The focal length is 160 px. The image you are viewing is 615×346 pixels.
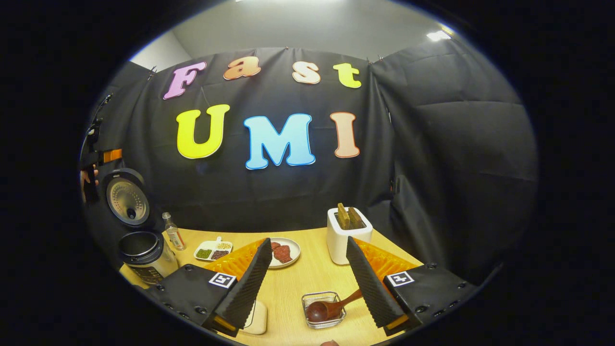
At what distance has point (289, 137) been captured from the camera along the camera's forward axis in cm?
79.7

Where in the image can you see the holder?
(348, 236)

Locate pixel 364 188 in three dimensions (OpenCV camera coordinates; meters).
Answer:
(0.359, 0.095, 0.967)

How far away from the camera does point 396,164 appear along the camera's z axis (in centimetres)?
97.4

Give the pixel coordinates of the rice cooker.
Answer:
[144, 254]

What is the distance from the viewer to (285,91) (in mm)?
779

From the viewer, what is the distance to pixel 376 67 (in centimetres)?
93.5

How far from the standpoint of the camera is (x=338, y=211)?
520 millimetres

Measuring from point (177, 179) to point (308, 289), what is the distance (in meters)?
0.87

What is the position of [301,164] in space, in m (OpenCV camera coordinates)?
(-0.044, -0.069, 0.826)

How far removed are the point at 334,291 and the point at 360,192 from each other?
2.459 feet

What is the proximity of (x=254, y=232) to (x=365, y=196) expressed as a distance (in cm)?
74.3

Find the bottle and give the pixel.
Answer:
(173,233)

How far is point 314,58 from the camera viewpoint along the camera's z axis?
2.709ft

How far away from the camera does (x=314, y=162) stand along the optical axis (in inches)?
33.36

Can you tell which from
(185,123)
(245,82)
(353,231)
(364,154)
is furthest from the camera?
(364,154)

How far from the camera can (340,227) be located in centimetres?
43.6

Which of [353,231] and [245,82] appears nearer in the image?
[353,231]

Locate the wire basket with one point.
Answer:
[324,310]

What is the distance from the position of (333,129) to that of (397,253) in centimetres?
78.8

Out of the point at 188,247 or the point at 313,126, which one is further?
the point at 313,126
